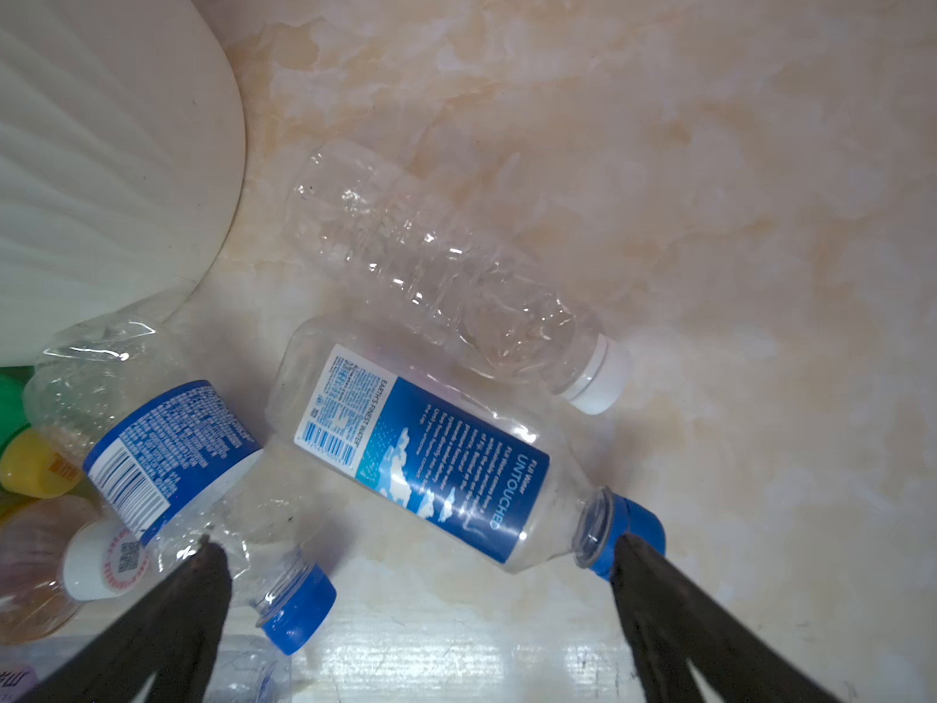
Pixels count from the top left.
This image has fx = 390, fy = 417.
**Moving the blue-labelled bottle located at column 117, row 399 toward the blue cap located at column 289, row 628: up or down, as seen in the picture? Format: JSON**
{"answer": "down"}

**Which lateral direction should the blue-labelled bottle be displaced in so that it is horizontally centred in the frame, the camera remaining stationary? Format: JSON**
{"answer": "right"}

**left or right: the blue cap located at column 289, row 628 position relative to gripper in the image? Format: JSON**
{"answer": "left"}

